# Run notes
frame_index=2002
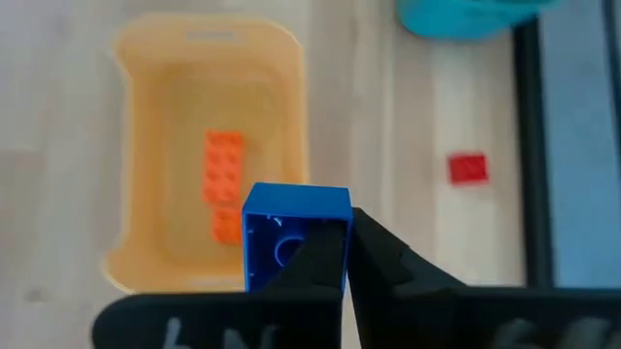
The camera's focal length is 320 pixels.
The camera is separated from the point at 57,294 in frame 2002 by 274 mm.
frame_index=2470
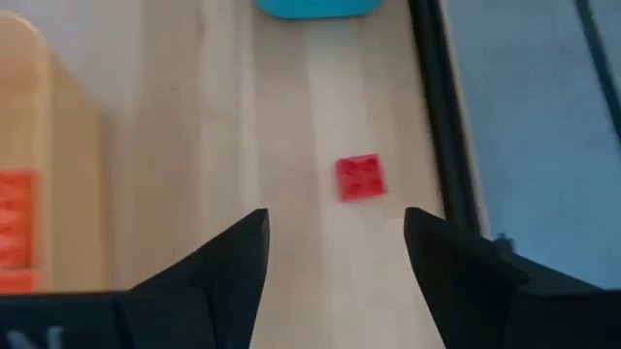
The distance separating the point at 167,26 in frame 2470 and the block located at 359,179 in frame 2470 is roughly 215 mm.
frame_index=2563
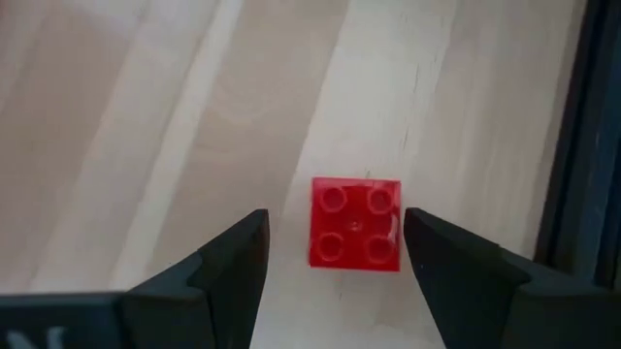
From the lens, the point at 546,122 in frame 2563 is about 130 mm away.
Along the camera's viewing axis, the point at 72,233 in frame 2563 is 137 mm out.
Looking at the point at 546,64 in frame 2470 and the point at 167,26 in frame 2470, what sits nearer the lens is the point at 167,26 in frame 2470.
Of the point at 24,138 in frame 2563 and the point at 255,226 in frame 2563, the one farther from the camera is the point at 24,138 in frame 2563.
